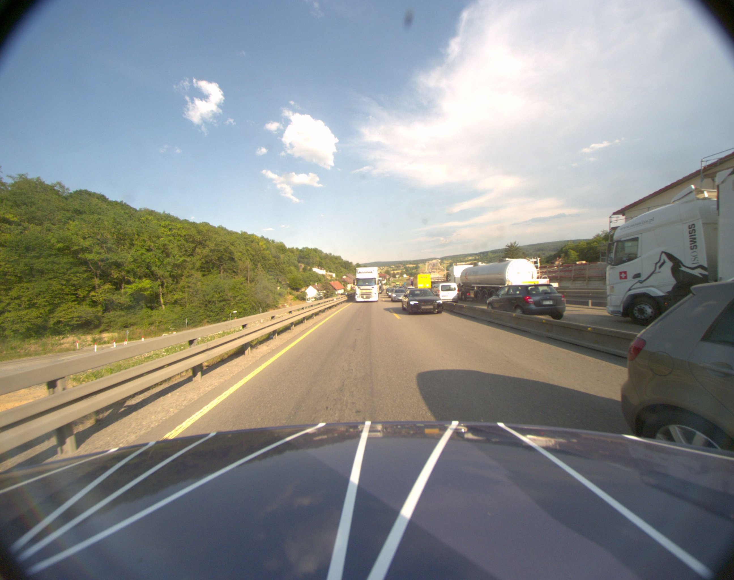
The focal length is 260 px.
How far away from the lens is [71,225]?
5026 cm

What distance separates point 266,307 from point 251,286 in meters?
9.20

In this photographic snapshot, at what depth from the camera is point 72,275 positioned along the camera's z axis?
148 ft

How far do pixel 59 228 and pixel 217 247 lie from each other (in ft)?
105

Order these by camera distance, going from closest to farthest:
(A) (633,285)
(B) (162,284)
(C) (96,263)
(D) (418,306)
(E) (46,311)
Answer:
(A) (633,285) < (D) (418,306) < (E) (46,311) < (C) (96,263) < (B) (162,284)

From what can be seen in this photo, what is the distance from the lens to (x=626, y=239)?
28.1 feet

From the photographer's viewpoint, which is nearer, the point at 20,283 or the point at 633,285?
the point at 633,285

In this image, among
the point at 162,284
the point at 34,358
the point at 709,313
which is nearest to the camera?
the point at 709,313

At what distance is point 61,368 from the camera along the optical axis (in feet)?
98.7

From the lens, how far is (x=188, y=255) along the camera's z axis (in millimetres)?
60424

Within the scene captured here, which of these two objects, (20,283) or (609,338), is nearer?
(609,338)

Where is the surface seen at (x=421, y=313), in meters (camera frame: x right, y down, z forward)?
(3.21, 1.26, 15.62)

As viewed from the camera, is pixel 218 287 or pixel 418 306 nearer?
pixel 418 306

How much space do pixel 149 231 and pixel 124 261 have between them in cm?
989

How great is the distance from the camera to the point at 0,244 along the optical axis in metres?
42.2

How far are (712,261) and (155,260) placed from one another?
238 ft

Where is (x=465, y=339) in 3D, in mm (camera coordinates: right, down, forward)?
(2979, 1421, 7871)

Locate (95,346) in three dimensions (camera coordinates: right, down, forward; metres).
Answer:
(-45.53, 8.95, 42.98)

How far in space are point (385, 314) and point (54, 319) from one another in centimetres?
5662

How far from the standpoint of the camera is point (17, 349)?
39.6m

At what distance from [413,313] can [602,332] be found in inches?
516

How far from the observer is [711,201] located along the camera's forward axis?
7.42m

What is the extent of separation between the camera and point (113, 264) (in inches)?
2090
